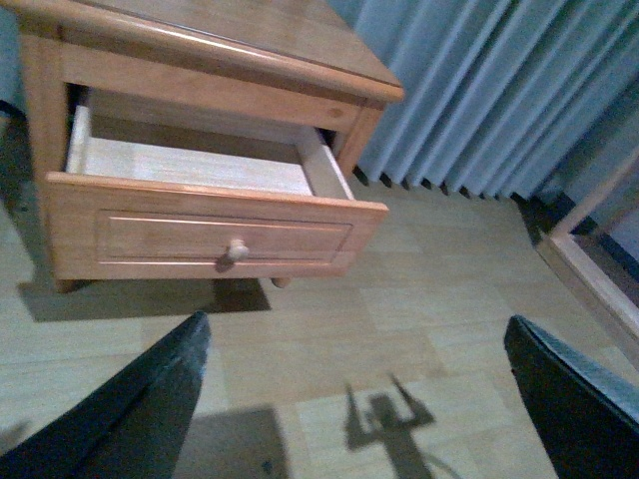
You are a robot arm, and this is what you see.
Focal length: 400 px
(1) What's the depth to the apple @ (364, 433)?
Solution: no apple in this image
